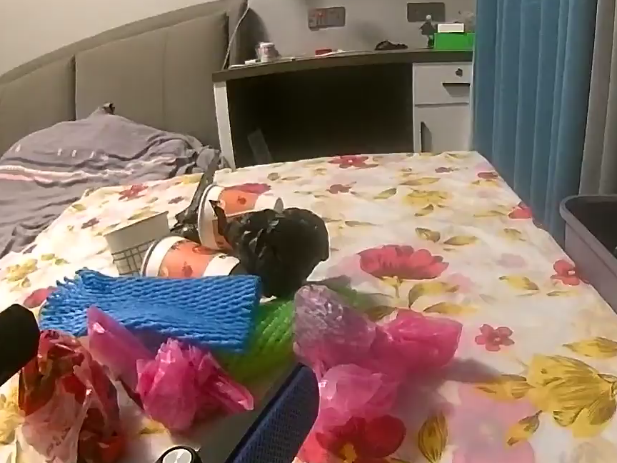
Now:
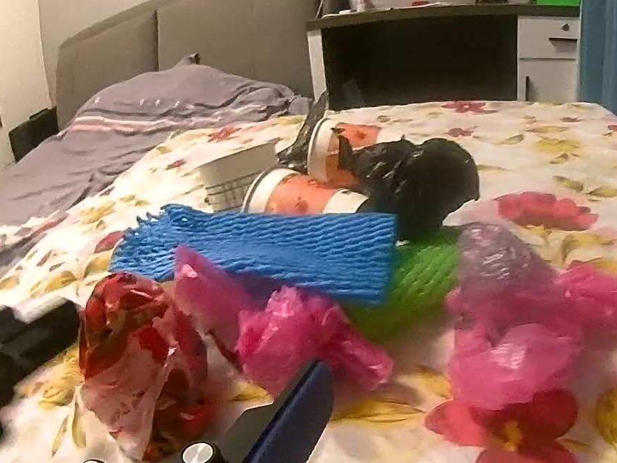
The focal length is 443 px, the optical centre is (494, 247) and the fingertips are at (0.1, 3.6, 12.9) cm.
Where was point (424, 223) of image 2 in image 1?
[286, 282]
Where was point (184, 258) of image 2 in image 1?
[94, 317]
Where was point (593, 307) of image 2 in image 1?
[415, 349]
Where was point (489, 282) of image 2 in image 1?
[313, 332]
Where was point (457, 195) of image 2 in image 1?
[311, 257]
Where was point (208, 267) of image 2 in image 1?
[113, 324]
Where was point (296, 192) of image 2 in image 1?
[183, 258]
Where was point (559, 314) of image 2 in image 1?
[380, 355]
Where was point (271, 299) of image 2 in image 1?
[160, 349]
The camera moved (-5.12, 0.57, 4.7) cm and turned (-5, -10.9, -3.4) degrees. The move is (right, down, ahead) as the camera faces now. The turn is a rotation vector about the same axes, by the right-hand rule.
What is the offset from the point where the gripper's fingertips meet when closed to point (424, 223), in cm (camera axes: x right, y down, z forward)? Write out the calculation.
In image 1: (286, 282)
Lens distortion: too large to triangulate
Estimated depth ≈ 28.1 cm
Right of the camera = (x - centre x) × depth / focal length = (424 - 494) × 28.1 / 443 = -4.4 cm
Down from the camera = (y - centre y) × depth / focal length = (223 - 247) × 28.1 / 443 = -1.5 cm
From the fingertips = (right, down, depth) - fingertips = (-4.4, -1.5, 28.1) - (0.1, 3.6, 12.9) = (-4.5, -5.1, 15.2) cm
Between the fingers? no
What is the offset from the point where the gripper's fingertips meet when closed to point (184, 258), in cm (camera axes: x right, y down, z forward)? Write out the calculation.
In image 1: (94, 317)
Lens distortion: too large to triangulate
Estimated depth ≈ 18.3 cm
Right of the camera ≈ -15.6 cm
Down from the camera ≈ 0.6 cm
From the fingertips = (right, down, depth) - fingertips = (-15.6, 0.6, 18.3) - (0.1, 3.6, 12.9) = (-15.7, -3.0, 5.4) cm
Between the fingers? no
